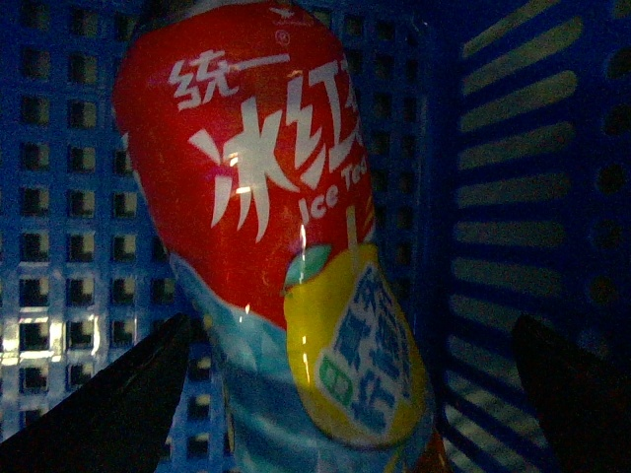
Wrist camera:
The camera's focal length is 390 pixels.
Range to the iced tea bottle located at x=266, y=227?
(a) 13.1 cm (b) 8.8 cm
b
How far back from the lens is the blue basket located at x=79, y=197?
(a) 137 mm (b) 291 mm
a
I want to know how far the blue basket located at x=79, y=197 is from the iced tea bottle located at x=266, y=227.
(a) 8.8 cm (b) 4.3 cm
a
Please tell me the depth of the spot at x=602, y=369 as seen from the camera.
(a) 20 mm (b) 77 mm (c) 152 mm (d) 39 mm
b
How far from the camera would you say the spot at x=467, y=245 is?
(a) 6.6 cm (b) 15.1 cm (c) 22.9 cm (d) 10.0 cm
b
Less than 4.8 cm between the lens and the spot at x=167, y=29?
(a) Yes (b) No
b
